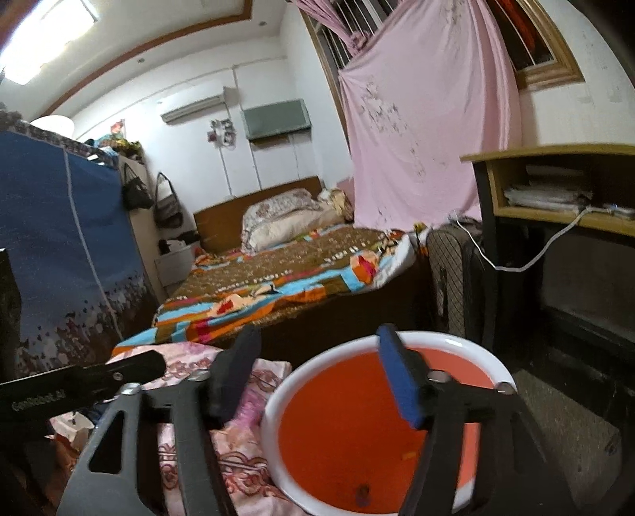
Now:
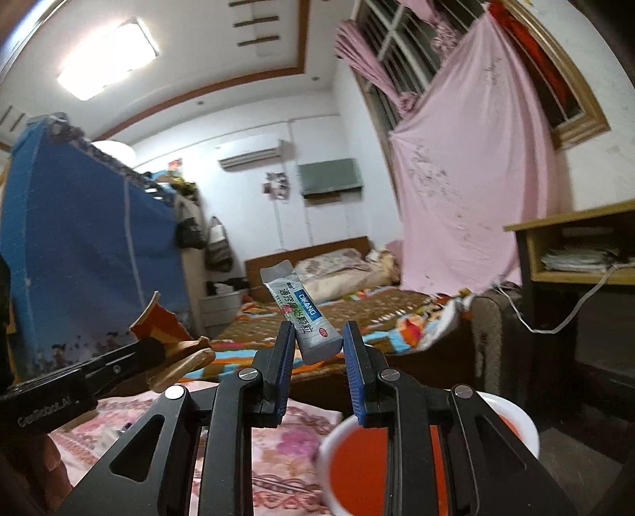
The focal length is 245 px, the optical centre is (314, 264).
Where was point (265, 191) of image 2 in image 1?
[210, 139]
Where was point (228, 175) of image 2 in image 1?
[172, 128]
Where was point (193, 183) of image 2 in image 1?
[137, 143]
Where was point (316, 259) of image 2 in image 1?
[266, 203]
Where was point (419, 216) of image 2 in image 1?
[370, 152]
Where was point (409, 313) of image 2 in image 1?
[363, 250]
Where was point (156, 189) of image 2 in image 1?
[97, 155]
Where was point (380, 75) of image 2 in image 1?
[330, 15]
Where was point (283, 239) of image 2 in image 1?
[231, 186]
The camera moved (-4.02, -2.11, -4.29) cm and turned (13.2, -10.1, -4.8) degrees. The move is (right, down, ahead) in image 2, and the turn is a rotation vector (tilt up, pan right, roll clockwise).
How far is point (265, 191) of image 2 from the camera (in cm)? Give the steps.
Same point in image 1: (210, 139)
Lens distortion: too large to triangulate
Depth ≈ 277.1 cm
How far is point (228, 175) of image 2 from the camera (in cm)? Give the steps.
Same point in image 1: (172, 128)
Lens distortion: too large to triangulate
Depth ≈ 275.0 cm
